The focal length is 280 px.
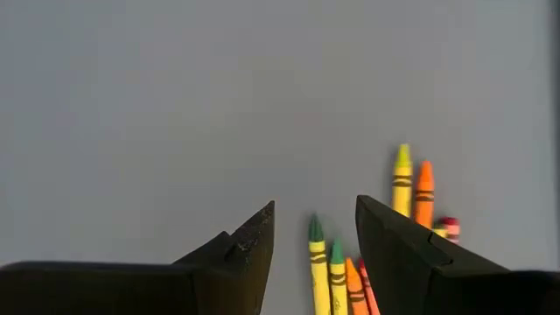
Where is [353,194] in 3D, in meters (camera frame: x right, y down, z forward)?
(0.041, 0.020, 0.166)

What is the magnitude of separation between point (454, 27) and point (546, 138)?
0.101m

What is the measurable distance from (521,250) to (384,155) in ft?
0.396

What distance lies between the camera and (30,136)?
5.30 inches

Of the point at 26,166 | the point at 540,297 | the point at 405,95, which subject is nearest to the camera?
the point at 540,297

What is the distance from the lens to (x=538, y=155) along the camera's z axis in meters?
0.190

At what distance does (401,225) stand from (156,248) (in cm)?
12.3

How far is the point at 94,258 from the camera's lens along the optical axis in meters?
0.141

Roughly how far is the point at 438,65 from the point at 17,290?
205mm

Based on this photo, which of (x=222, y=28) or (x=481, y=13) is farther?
(x=481, y=13)

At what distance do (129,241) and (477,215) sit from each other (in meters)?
0.209

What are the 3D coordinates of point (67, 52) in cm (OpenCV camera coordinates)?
(-10.5, -5.3, 13.7)

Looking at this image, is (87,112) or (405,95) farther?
(405,95)

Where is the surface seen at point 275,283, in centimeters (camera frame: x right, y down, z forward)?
(-0.4, 6.9, 15.8)

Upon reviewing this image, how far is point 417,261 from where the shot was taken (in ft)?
0.200

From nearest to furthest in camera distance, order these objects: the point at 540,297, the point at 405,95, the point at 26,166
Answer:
the point at 540,297 → the point at 26,166 → the point at 405,95

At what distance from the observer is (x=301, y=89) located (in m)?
0.159

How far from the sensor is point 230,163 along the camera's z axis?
15.2cm

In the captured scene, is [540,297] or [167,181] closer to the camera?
[540,297]

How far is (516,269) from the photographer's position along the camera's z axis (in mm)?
189

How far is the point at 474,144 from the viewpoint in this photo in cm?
18.1

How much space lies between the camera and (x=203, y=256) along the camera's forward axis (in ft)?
0.205

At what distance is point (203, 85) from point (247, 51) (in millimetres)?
30
